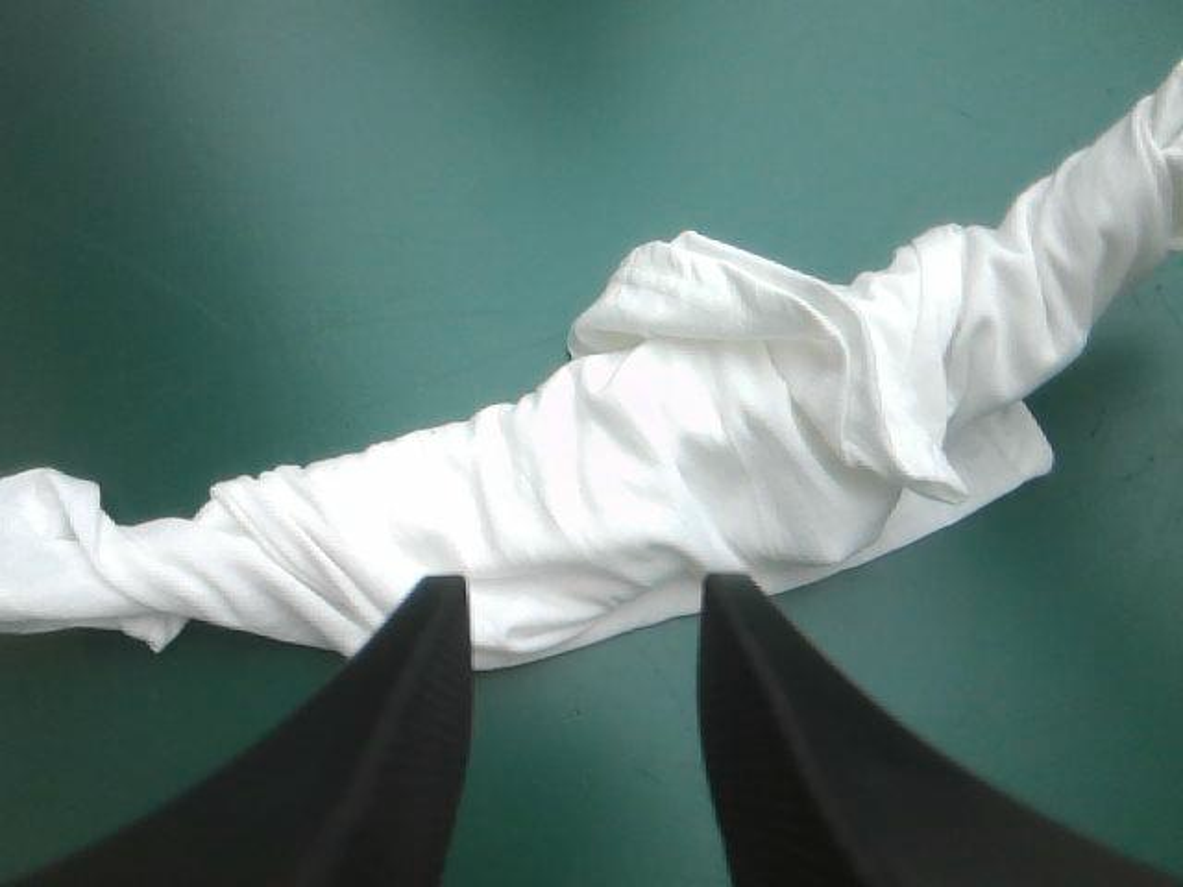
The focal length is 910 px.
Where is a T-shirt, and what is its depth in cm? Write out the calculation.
Pixel: (703, 446)
Edges: (580, 316), (681, 614)
Span in pixels = √((681 − 580)² + (614 − 316)²) = 315 px
Actual span ≈ 12.3 cm
Depth = focal length × actual span / span in pixels = 910 × 12.3 / 315 = 35.5 cm
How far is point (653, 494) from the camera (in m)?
0.332
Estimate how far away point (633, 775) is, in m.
0.332
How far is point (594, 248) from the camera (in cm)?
41.1
